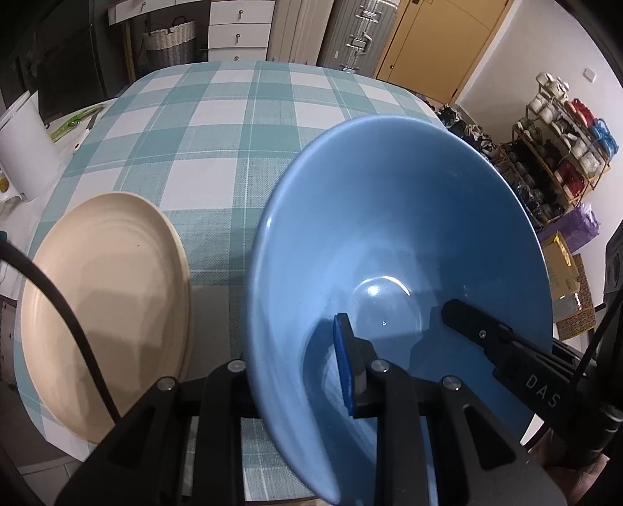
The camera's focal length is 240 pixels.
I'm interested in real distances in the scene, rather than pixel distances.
Q: distance between the spot at (503, 317) and the spot at (298, 247)?
Answer:
Just about 14.1 cm.
Q: distance between the spot at (309, 279) and the spot at (131, 369)?
Answer:
Just about 14.7 cm.
Q: distance between the spot at (173, 321) and the spot at (284, 148)?
Answer:
Just about 22.4 cm.
How much further from the camera does the spot at (284, 148) appear to be than the spot at (173, 321)?
Answer:
Estimated 12.7 cm.
Checking: how far is the spot at (131, 369) from my camera right now?
Answer:
Looks like 12.4 cm.
Does the spot at (181, 403) lie beyond 10 cm of the camera? Write 1 for yes and 0 for no.
Answer:
0
